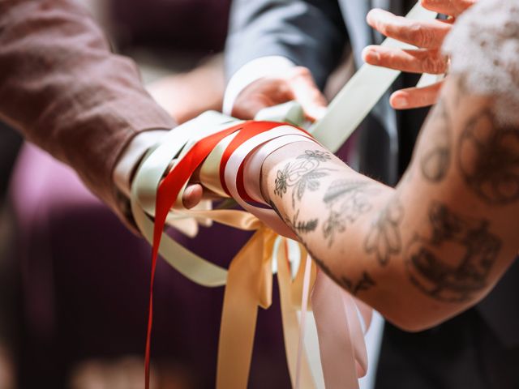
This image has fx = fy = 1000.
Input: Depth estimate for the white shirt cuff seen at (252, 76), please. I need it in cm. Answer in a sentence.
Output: I'd estimate 108.1 centimeters.
